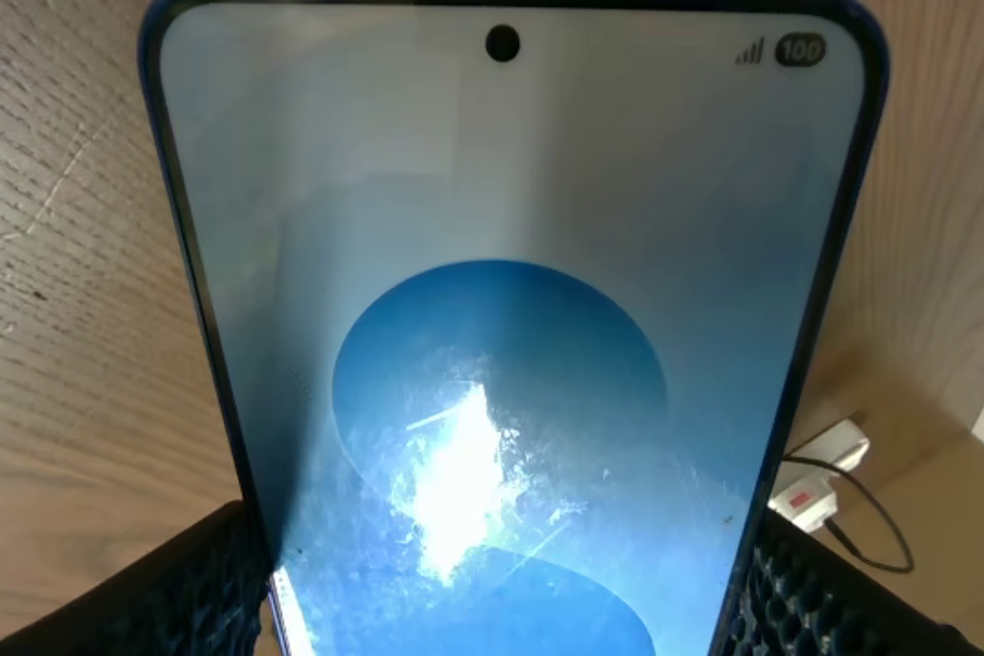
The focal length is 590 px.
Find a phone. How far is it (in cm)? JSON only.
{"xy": [514, 194], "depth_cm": 6.7}
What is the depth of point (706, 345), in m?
0.07
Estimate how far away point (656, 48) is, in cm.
6.0
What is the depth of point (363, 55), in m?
0.06
